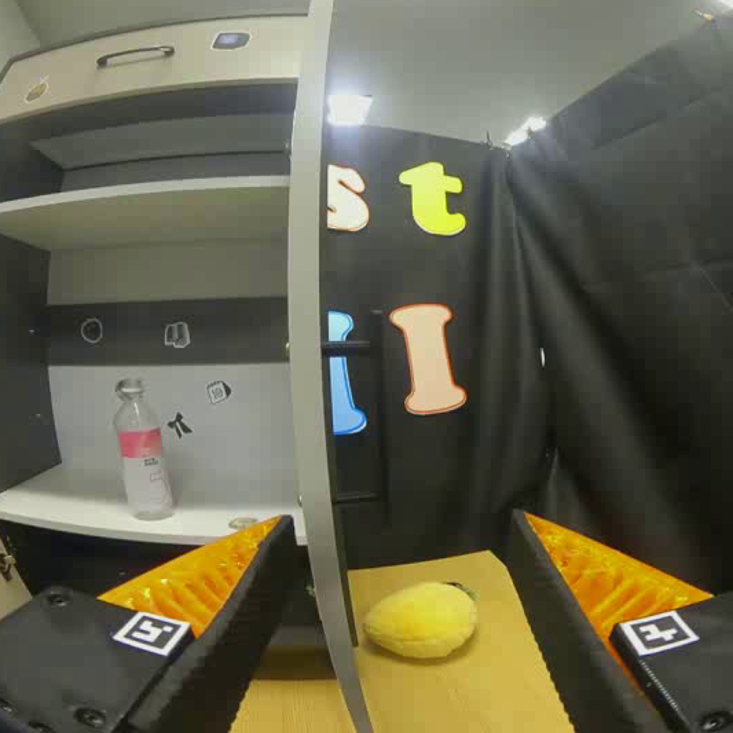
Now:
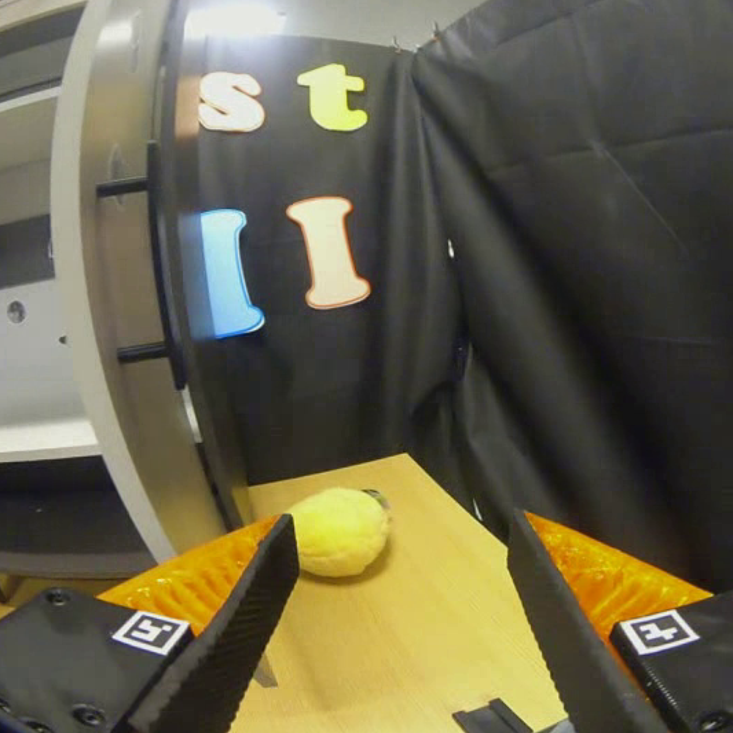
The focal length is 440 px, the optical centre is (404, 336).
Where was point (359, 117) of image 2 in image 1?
[458, 221]
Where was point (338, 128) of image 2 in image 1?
[439, 232]
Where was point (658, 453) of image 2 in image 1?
[732, 552]
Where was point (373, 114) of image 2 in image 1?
[471, 218]
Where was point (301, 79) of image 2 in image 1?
[403, 177]
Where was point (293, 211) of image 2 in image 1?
[396, 317]
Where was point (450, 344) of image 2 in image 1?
[537, 450]
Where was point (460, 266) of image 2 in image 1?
[551, 376]
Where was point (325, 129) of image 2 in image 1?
[426, 233]
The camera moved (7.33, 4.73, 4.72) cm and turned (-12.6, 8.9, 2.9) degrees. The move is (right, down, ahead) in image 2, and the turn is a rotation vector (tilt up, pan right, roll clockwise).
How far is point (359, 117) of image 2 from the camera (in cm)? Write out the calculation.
Match in image 1: (458, 221)
Lens distortion: too large to triangulate
Depth ≈ 112.4 cm
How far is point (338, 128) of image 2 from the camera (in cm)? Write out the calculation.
Match in image 1: (439, 232)
Lens distortion: too large to triangulate
Depth ≈ 109.2 cm
